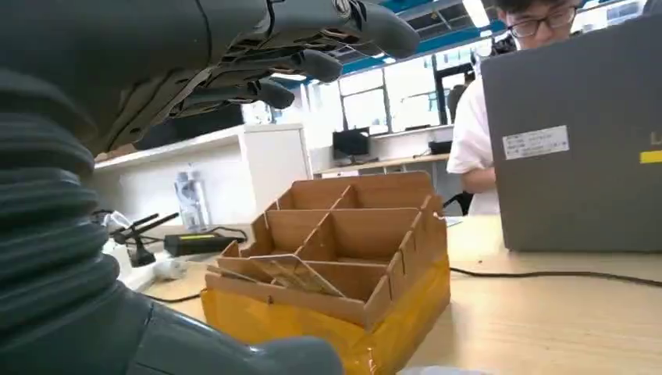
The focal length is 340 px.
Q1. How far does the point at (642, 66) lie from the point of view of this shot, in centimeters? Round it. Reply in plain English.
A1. The distance from the camera to the point at (642, 66) is 31 cm.

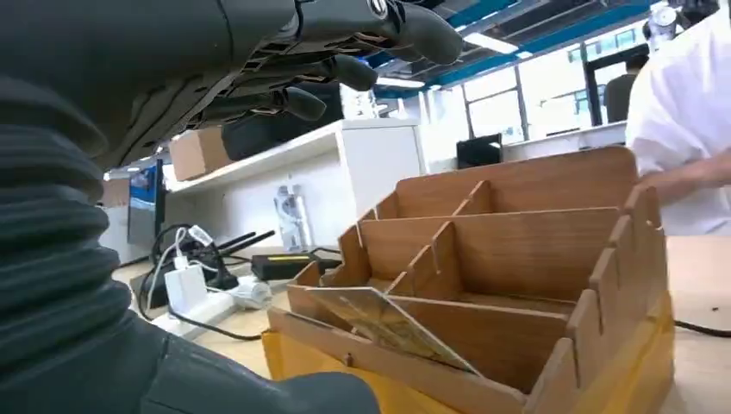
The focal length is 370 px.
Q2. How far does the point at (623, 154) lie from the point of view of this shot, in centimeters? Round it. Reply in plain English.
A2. The distance from the camera to the point at (623, 154) is 20 cm.

